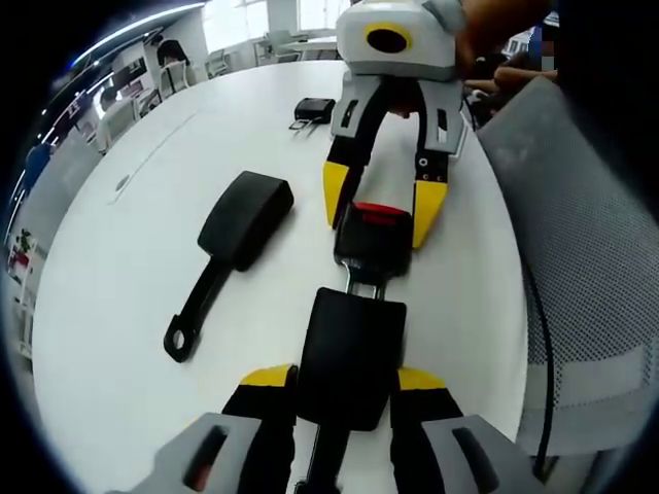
Q1. Camera-to-spot at (411, 289) range?
[A] 15 cm
[B] 3 cm
[C] 7 cm
[D] 1 cm
A1. [A]

Q2. Please tell me the depth of the spot at (360, 108) as seen from the camera.
[A] 6 cm
[B] 13 cm
A2. [B]

Q3. Give me the range from the camera to the spot at (334, 170).
[A] 63 cm
[B] 7 cm
[C] 30 cm
[D] 15 cm
A3. [D]

Q4. The spot at (385, 432) and the spot at (360, 108): distance?
[A] 39 cm
[B] 22 cm
A4. [B]

Q5. the depth at the spot at (339, 179)?
[A] 28 cm
[B] 15 cm
[C] 4 cm
[D] 8 cm
A5. [B]

Q6. Calculate the distance from the spot at (339, 179) to the spot at (428, 200).
[A] 6 cm
[B] 3 cm
A6. [A]

Q7. Would the spot at (309, 280) be more than 9 cm from the camera in this shot?
[A] No
[B] Yes
A7. [B]

